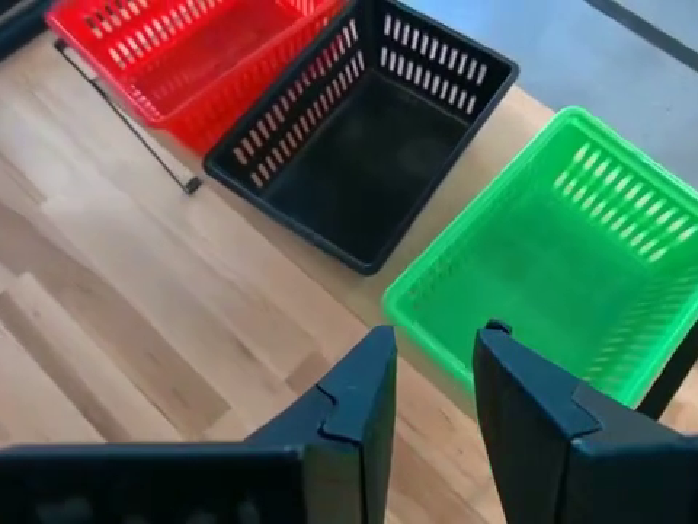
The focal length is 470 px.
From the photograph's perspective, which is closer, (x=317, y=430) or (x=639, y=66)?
(x=317, y=430)

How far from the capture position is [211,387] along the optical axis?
418 millimetres

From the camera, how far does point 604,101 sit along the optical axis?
5.075ft

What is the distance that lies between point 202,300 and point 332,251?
0.231 meters

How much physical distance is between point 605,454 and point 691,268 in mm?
250

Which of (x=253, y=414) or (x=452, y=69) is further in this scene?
(x=253, y=414)

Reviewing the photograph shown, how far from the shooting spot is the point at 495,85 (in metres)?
0.280

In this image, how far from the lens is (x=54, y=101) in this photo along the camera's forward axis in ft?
1.738

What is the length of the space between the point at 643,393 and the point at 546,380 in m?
0.193

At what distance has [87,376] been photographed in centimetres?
42.7

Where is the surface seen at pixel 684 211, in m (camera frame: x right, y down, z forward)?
(0.176, -0.026, 0.231)

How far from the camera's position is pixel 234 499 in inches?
1.42

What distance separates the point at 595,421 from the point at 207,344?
406 millimetres

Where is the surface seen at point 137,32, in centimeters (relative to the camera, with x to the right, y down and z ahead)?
(-15.1, -16.4, 35.0)

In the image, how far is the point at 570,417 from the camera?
6.2 centimetres

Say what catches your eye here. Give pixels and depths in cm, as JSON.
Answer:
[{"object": "green basket", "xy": [580, 262], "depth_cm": 27.7}]

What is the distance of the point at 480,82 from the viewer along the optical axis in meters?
0.286

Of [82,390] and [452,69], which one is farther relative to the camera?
[82,390]
